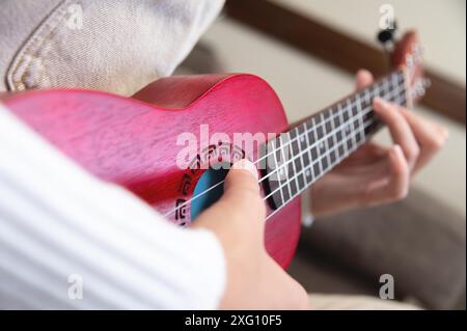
Query: Let me know the depth of the ukulele neck.
Result: 84.6 cm.
Query: What depth does the camera see the tuning peg at pixel (387, 34) at?
Result: 103.1 cm.
Query: Work out which of point (137, 247) and point (336, 259) is closer to the camera.
Result: Point (137, 247).
Query: From the camera's point of view, is point (399, 274) or point (162, 275) farther away?
Result: Point (399, 274).
